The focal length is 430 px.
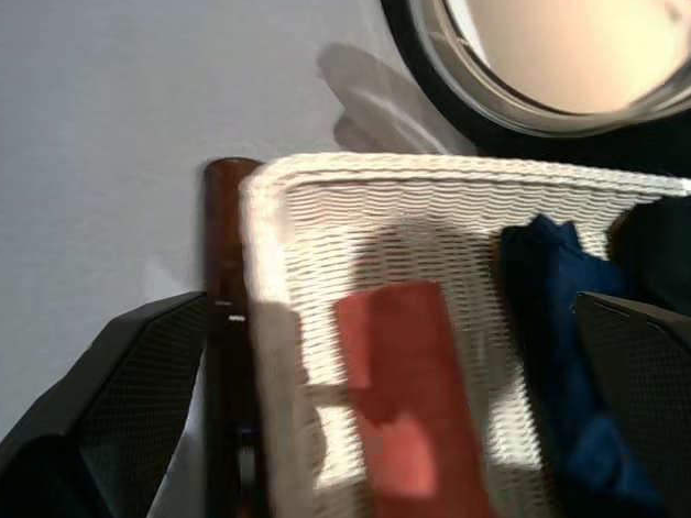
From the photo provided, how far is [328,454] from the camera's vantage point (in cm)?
28.0

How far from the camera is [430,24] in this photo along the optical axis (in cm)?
39.5

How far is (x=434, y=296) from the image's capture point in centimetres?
28.2

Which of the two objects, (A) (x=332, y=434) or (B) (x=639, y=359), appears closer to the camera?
(B) (x=639, y=359)

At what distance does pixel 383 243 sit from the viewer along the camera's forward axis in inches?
12.86

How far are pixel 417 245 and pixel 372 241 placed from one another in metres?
0.038

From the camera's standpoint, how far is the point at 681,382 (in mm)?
75

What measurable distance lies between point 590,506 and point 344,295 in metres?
0.219

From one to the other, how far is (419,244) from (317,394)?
0.136 meters

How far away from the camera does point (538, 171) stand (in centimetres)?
31.5

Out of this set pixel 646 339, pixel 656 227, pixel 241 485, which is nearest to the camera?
pixel 646 339

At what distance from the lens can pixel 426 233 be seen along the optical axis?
13.12 inches

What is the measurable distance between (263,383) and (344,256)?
115 mm

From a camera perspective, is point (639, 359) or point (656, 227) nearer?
point (639, 359)

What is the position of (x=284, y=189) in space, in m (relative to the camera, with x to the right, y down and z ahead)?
(-0.037, -0.043, 0.266)

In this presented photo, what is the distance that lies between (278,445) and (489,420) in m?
0.169

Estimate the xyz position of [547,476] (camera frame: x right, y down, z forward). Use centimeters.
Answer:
(15.0, 16.2, 31.5)

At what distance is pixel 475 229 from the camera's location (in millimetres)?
343

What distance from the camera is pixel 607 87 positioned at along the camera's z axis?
36.9cm

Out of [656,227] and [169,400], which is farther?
[656,227]

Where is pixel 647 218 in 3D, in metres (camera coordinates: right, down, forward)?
(0.264, -0.036, 0.373)

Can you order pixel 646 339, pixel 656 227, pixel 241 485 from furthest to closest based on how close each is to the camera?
pixel 656 227
pixel 241 485
pixel 646 339

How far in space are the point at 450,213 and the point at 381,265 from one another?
6.4 cm
